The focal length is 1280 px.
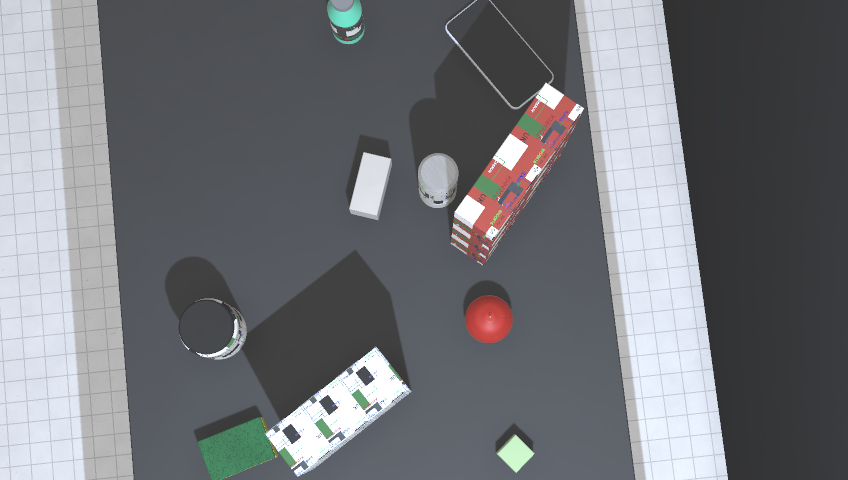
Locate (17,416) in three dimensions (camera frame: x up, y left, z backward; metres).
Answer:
(-0.334, 0.769, -2.426)

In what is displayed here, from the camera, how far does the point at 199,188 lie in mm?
1806

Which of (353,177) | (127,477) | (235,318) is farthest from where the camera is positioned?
(127,477)

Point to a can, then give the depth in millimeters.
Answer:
(437, 180), 1670 millimeters

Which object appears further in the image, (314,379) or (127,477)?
(127,477)

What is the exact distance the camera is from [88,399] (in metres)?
2.43

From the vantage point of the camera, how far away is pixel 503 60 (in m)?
1.82

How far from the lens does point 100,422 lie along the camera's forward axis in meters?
2.42

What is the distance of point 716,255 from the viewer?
2.31 metres

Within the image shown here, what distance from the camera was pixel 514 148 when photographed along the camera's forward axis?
1518mm

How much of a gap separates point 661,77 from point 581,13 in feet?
0.66

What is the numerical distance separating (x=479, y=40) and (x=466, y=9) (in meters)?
0.05

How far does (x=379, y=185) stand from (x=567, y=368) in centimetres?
36.2

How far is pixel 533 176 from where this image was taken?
4.967ft

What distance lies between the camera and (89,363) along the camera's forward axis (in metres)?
2.44

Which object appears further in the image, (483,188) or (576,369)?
(576,369)

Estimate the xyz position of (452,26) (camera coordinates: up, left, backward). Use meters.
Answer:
(0.304, -0.041, -1.828)

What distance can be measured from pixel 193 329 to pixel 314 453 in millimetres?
258
